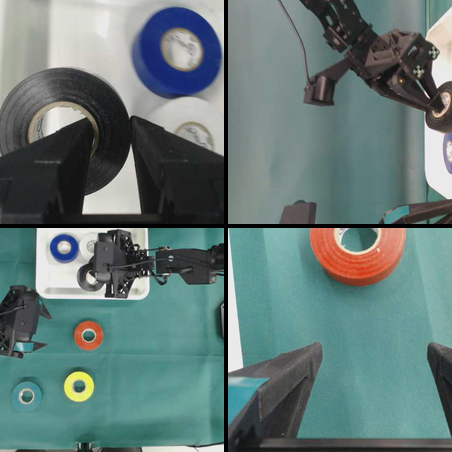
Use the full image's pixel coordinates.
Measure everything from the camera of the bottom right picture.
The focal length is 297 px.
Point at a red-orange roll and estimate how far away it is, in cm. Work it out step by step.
Pixel: (359, 256)
Opposite edges: (316, 257), (401, 257)
Apparent size = 401 - 316 = 85 px
Physical size ≈ 6.6 cm
Distance = focal length * physical size / apparent size = 297 * 6.6 / 85 = 23.1 cm
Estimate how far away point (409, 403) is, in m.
0.226
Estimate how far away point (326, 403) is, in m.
0.228
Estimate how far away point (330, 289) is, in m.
0.242
